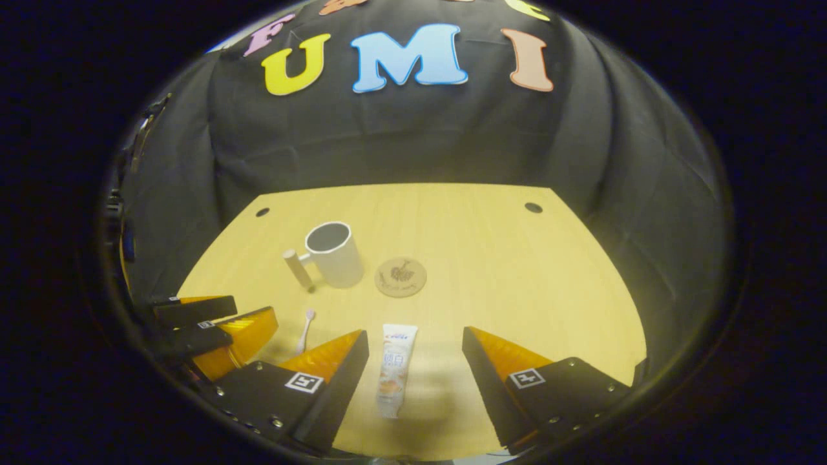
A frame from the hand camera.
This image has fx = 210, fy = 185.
If the robot collected items in top-down order as shown in the photo, which of the cup or the toothpaste would be collected later? Format: JSON Answer: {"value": "the toothpaste"}
If y coordinates were measured upward from the bottom edge of the photo, which of the wooden handle or the toothpaste would have the smaller y? Format: JSON Answer: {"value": "the toothpaste"}
